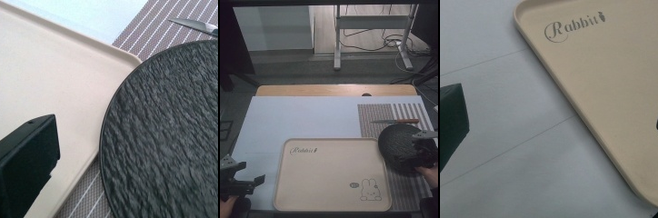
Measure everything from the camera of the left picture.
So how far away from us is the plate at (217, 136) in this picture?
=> The plate at (217, 136) lies at roughly 0.151 m from the camera.
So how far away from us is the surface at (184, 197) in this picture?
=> The surface at (184, 197) lies at roughly 0.135 m from the camera.
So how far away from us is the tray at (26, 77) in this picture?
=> The tray at (26, 77) lies at roughly 0.242 m from the camera.
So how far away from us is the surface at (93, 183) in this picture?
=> The surface at (93, 183) lies at roughly 0.173 m from the camera.
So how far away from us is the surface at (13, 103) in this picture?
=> The surface at (13, 103) lies at roughly 0.229 m from the camera.
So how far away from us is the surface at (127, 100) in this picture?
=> The surface at (127, 100) lies at roughly 0.177 m from the camera.
